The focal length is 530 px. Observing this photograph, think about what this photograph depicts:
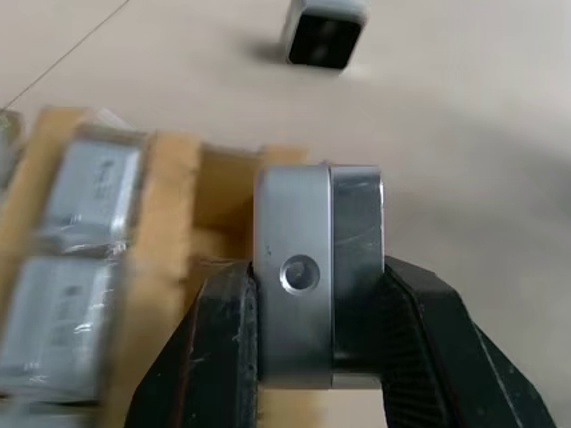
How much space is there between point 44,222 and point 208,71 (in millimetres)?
170

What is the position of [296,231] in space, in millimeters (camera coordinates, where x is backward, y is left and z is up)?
(-94, -2, -3)

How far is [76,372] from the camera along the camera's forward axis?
13.1 cm

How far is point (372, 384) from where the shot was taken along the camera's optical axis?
0.303 ft

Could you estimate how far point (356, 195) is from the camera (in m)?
0.098

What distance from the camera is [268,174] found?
9.8 cm

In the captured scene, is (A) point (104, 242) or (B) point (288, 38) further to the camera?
(B) point (288, 38)

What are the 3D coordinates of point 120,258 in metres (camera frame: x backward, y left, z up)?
(-0.158, 0.050, -0.013)

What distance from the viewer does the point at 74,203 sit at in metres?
0.162

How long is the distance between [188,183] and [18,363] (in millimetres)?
89

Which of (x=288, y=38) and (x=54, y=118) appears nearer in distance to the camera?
(x=54, y=118)

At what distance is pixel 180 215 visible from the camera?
183 millimetres

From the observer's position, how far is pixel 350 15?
0.297 meters

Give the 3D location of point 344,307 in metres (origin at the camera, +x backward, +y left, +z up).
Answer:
(-0.091, -0.010, -0.016)

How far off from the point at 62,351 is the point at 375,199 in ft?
0.296

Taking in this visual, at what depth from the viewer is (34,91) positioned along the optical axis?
254 mm

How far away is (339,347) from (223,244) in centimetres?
12.8

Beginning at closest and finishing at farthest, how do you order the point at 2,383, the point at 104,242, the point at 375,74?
the point at 2,383
the point at 104,242
the point at 375,74

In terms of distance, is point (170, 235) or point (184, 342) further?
point (170, 235)

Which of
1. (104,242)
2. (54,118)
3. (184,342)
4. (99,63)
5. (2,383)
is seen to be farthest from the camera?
(99,63)

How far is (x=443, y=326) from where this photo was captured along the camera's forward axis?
0.234 ft

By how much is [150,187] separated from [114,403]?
7.9cm

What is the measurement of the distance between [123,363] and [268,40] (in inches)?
9.63
